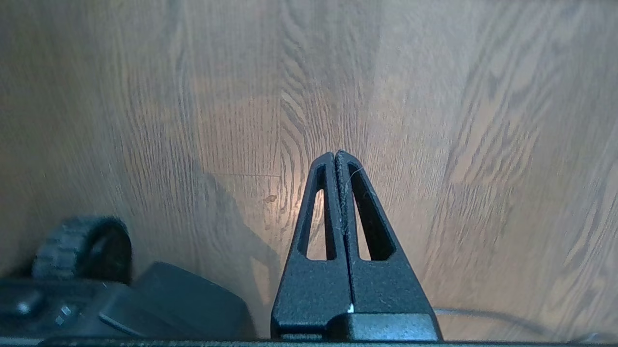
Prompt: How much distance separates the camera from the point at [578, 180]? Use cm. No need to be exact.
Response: 48

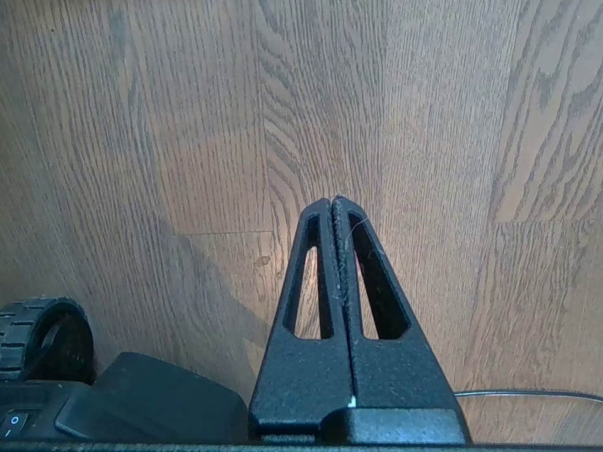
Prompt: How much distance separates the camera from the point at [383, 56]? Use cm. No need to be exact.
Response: 40

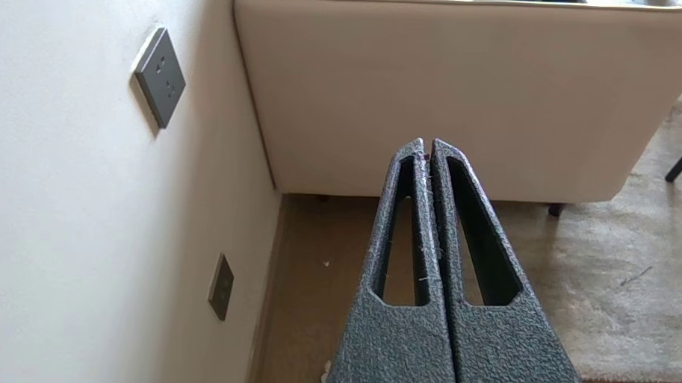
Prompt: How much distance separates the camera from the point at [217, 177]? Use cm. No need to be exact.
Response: 79

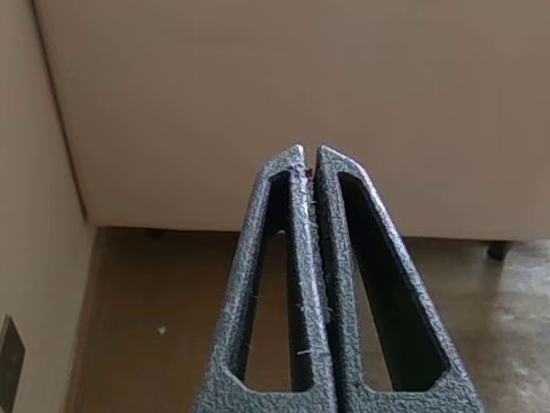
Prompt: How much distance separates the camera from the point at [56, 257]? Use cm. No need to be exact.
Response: 101

